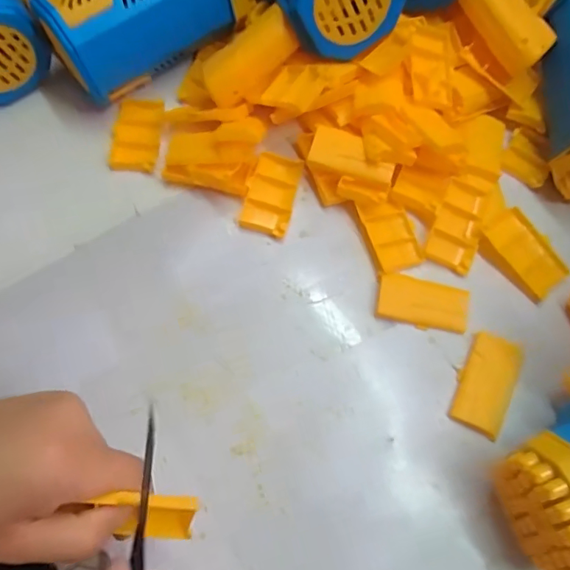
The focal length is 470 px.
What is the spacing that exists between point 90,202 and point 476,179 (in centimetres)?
29.2

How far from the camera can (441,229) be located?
0.344 meters

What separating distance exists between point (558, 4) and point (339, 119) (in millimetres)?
186

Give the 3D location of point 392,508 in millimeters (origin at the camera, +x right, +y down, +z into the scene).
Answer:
(65, 135, 282)

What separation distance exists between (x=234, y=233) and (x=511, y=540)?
0.266 meters

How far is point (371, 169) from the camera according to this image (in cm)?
34.0

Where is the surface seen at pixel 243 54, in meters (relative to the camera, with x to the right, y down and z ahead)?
(-0.030, -0.168, 0.347)

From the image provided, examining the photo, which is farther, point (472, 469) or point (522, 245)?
point (522, 245)

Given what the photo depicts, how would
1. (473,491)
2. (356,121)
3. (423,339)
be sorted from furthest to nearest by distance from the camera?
(356,121) → (423,339) → (473,491)

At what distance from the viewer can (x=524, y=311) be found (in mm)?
335

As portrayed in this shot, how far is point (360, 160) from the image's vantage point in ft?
1.118

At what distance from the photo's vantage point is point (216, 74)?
0.352m

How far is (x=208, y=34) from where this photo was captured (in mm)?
379

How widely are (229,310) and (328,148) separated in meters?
0.139

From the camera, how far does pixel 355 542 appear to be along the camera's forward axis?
27.6 cm

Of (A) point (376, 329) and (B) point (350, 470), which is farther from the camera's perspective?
(A) point (376, 329)

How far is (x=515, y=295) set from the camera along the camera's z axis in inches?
13.33

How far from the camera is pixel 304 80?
336mm

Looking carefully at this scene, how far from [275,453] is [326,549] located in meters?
0.062

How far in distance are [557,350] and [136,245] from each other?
0.308 metres

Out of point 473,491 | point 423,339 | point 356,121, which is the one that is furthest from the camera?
point 356,121

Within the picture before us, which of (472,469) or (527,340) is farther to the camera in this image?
(527,340)

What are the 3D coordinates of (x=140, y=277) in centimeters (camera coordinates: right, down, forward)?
(-10.4, -0.5, 33.8)
